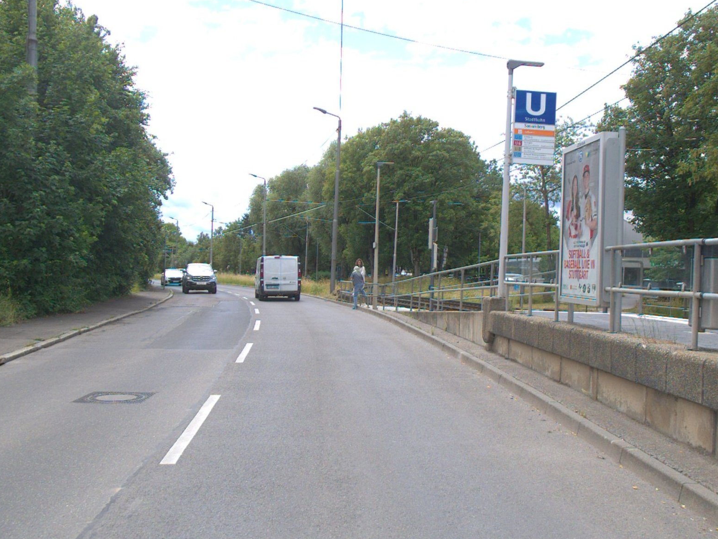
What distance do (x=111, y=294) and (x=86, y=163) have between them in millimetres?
8932

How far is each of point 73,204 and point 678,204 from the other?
28.0 meters

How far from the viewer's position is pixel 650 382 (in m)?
6.59

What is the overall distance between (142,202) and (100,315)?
566 centimetres

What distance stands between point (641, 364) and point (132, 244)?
22882 millimetres

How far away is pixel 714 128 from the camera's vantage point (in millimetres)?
32604

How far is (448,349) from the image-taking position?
1363 cm

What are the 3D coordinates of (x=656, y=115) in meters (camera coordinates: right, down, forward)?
(14.83, -7.33, 36.95)

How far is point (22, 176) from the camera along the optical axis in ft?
57.3

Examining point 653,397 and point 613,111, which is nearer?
point 653,397

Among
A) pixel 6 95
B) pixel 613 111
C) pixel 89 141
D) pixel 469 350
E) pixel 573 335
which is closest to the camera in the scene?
pixel 573 335

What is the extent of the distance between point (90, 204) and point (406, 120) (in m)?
52.5

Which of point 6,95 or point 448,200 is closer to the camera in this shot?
point 6,95

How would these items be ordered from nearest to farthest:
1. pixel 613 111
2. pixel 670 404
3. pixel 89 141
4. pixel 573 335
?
pixel 670 404, pixel 573 335, pixel 89 141, pixel 613 111

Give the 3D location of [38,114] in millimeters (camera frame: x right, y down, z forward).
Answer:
(-8148, -3757, 19034)

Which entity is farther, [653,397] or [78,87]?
[78,87]

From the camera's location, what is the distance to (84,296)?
2201 centimetres

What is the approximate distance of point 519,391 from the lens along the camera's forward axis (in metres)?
9.23

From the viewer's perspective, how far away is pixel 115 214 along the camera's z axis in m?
24.4

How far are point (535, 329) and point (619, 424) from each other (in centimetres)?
330

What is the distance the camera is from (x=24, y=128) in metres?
17.9

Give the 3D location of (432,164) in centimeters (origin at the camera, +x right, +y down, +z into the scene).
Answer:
(733, -992, 7372)

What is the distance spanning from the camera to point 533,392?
865cm
